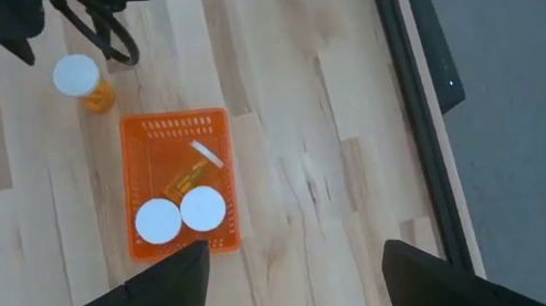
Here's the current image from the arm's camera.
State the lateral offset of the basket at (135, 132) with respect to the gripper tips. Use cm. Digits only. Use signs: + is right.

-15.0

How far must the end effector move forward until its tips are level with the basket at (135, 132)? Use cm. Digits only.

29.7

